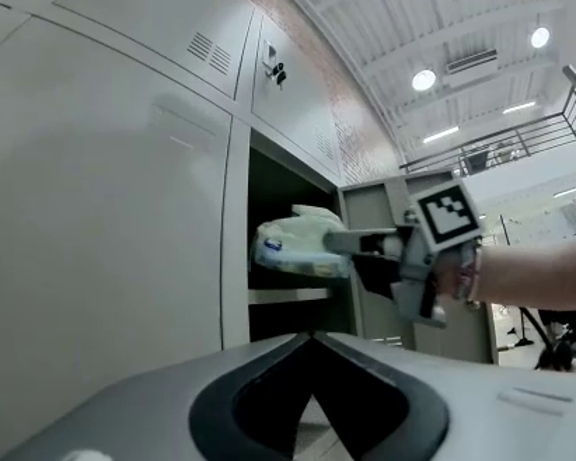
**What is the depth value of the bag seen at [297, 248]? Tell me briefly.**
Close to 11.3 inches.

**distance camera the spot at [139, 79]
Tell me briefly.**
About 6.5 inches.

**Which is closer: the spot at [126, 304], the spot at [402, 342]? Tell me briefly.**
The spot at [126, 304] is closer to the camera.

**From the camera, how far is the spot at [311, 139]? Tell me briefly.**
16.4 inches from the camera.

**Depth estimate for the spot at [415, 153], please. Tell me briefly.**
Depth: 187.8 inches.

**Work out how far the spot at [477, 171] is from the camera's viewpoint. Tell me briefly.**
I'd estimate 137.2 inches.

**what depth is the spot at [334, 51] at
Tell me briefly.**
Its depth is about 112.1 inches.

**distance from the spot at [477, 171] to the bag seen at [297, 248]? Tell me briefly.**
~209.5 inches

